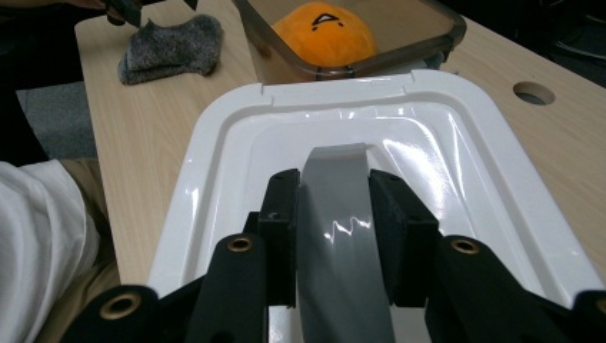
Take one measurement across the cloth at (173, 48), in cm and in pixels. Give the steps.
True size: about 13.3 cm
Edges: (125, 54), (220, 43)
Size in the image = sqrt((220 - 125)^2 + (54 - 43)^2) = 96 px
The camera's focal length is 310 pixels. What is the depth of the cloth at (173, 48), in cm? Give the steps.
Distance from the camera = focal length * true size / size in the image = 310 * 13.3 / 96 = 42.9 cm
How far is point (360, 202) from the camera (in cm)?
8.7
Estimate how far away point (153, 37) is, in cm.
43.0
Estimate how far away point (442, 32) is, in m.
0.282
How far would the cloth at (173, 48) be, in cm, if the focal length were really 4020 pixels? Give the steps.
Distance from the camera = focal length * true size / size in the image = 4020 * 13.3 / 96 = 556.9 cm
